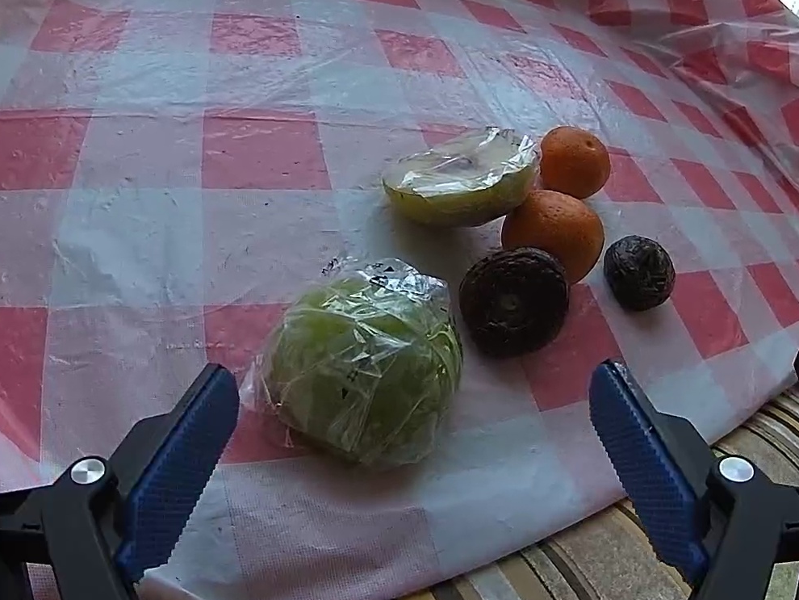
### Tapping the red-and-white checked plastic cloth at column 107, row 56 on its right edge sends it which way, toward the centre or away from the centre of the image?
away from the centre

### Of the two sideways gaps around the red-and-white checked plastic cloth at column 107, row 56, is the gap to the left border the larger one?
no

